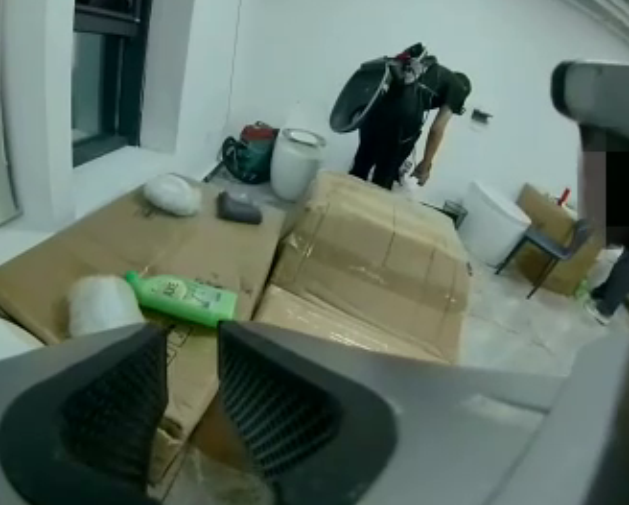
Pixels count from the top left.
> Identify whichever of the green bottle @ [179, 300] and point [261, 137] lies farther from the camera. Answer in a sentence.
It would be point [261, 137].
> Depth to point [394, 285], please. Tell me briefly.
Somewhere near 902mm.
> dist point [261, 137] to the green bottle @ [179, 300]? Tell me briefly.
Straight line: 2221mm.
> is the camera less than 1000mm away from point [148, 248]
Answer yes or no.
yes
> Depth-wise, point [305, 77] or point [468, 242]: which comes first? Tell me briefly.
Looks like point [305, 77].
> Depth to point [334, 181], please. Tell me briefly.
About 1025mm from the camera.
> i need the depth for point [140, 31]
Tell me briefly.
932mm.
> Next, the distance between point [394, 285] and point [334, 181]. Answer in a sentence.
That's roughly 392mm.
